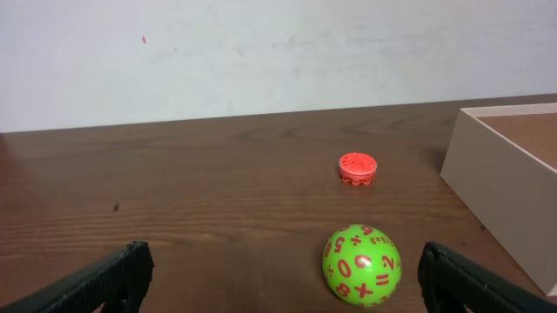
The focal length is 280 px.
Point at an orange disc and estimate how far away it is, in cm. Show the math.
Location: (357, 163)
Endpoints: (339, 168), (376, 168)
Apparent span = 376 - 339 = 37 px
Physical span ≈ 4.9 cm
Distance from the camera = focal length · physical span / apparent span = 280 · 4.9 / 37 = 37.1 cm
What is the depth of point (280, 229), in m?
0.326
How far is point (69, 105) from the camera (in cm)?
57.0
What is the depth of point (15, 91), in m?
0.548
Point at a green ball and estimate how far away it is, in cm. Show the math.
Location: (362, 264)
Endpoints: (323, 265), (400, 265)
Apparent span = 400 - 323 = 77 px
Physical span ≈ 6.1 cm
Distance from the camera = focal length · physical span / apparent span = 280 · 6.1 / 77 = 22.2 cm
